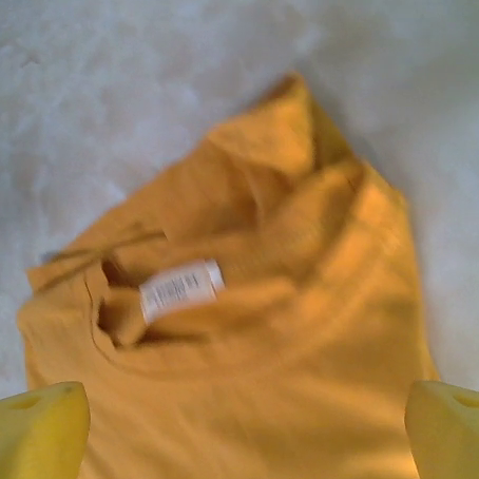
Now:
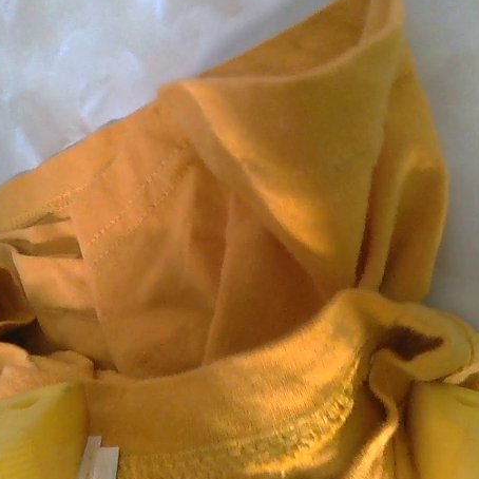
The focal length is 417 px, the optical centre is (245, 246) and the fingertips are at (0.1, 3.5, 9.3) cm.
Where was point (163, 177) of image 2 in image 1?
[209, 179]
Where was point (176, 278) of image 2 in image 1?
[224, 223]
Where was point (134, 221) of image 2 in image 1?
[195, 204]
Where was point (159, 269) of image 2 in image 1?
[214, 222]
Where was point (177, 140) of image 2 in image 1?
[215, 158]
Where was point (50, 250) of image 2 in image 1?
[139, 240]
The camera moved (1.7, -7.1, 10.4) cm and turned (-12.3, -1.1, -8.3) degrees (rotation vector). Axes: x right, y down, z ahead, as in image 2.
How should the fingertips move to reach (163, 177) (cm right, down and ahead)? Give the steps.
Same point in image 1: (209, 179)
Lens distortion: small
Corrected for the turn = (209, 179) rotated by (12.3, 1.1, 8.3) degrees = (232, 78)
Shift in y = 78 - 177 = -99 px
Pixels from centre = 78 - 246 = -168 px
Depth = (focal length * move down - pixels from centre * move ahead) / shift = (417 * (-7.1) - (-168) * 10.4) / (-99) = (-2960.7 - (-1747.2)) / (-99) = -1213.5 / (-99) = 12.3 cm
Right of the camera = (x - centre x) * depth / focal length = (163 - 245) * 12.3 / 417 = -2.4 cm
Down from the camera = (y - centre y) * depth / focal length = (177 - 246) * 12.3 / 417 = -2.0 cm
Offset = (right, down, depth) - fingertips = (-2.4, -2.0, 12.3) - (0.1, 3.5, 9.3) = (-2.5, -5.5, 3.0) cm
Between the fingers? no
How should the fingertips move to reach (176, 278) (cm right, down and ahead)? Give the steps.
Same point in image 1: (224, 223)
Lens distortion: small
Corrected for the turn = (224, 223) rotated by (12.3, 1.1, 8.3) degrees = (242, 129)
Shift in y = 129 - 278 = -149 px
Pixels from centre = 129 - 246 = -117 px
Depth = (focal length * move down - pixels from centre * move ahead) / shift = (417 * (-7.1) - (-117) * 10.4) / (-149) = (-2960.7 - (-1216.8)) / (-149) = -1743.9 / (-149) = 11.7 cm
Right of the camera = (x - centre x) * depth / focal length = (176 - 245) * 11.7 / 417 = -1.9 cm
Down from the camera = (y - centre y) * depth / focal length = (278 - 246) * 11.7 / 417 = 0.9 cm
Offset = (right, down, depth) - fingertips = (-1.9, 0.9, 11.7) - (0.1, 3.5, 9.3) = (-2.0, -2.6, 2.4) cm
Between the fingers? no
